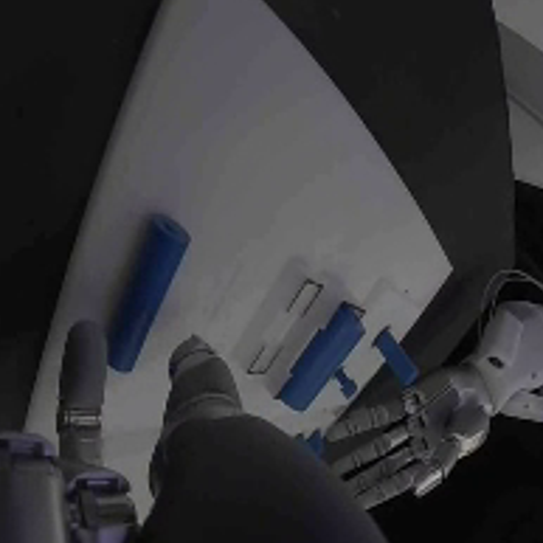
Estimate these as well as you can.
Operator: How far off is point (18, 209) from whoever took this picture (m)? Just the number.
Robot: 0.105
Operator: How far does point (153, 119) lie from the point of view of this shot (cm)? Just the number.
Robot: 11.8
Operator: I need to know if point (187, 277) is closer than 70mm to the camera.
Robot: no
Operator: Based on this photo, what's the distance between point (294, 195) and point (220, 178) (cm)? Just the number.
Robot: 4.2
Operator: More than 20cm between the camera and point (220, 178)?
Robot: no
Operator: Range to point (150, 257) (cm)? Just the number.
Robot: 13.1
